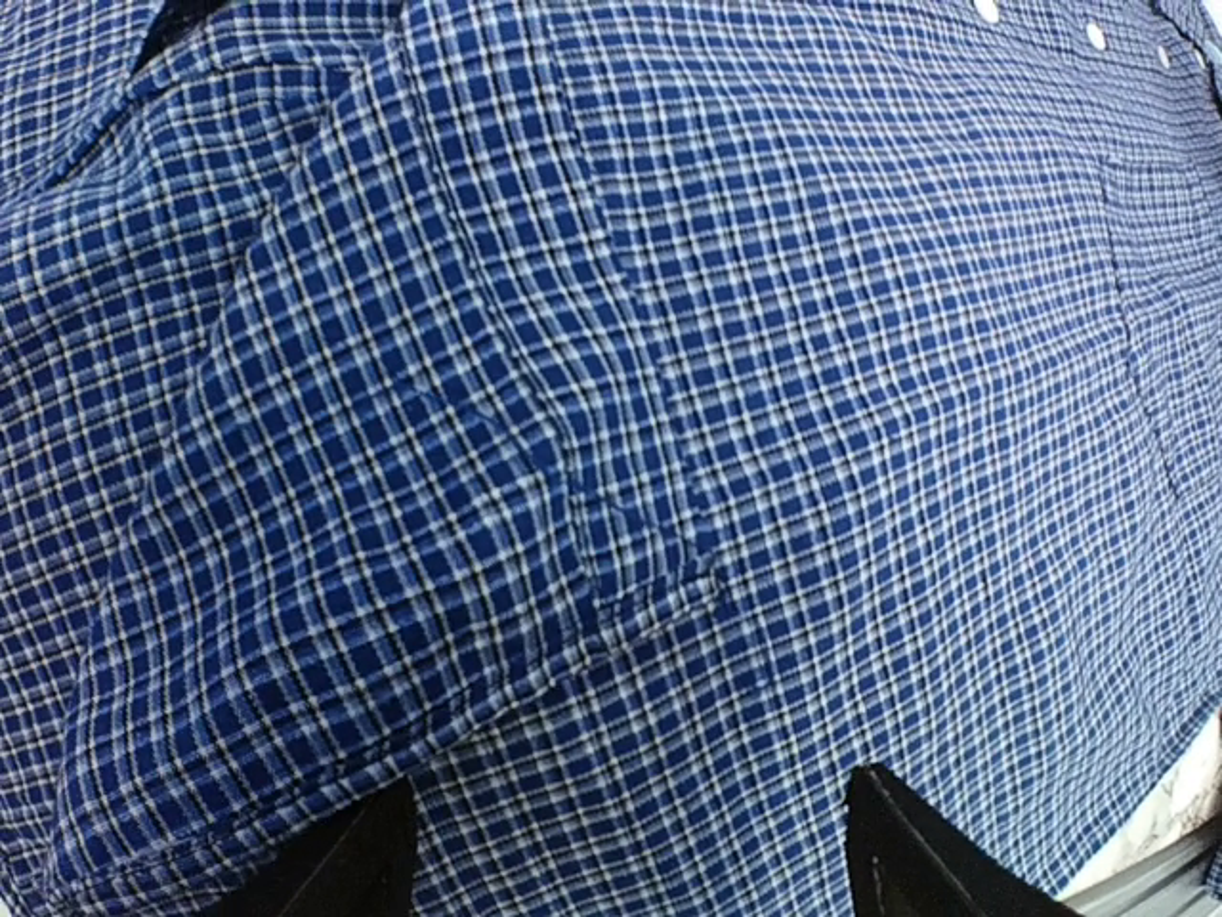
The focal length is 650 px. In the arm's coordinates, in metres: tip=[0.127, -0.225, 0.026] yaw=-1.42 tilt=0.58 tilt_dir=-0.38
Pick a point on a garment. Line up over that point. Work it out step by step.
Garment: pixel (617, 421)
Where the gripper would land: (607, 777)
Offset right in the picture ≈ 0.003 m
Offset up in the picture ≈ 0.062 m
Picture right, in the arm's axes = (cos(yaw), sin(yaw)) = (cos(-1.42), sin(-1.42)) = (0.150, -0.989)
Picture up, in the arm's axes = (-sin(yaw), cos(yaw)) = (0.989, 0.150)
Move = offset right * picture right + offset up * picture up = 0.003 * (0.150, -0.989) + 0.062 * (0.989, 0.150) = (0.062, 0.006) m
Target = tip + move = (0.127, -0.225) + (0.062, 0.006) = (0.189, -0.219) m
Distance to move = sqrt(0.062^2 + 0.006^2) = 0.062 m
Already lined up (within 0.02 m)? 0.062 >= 0.02, so no
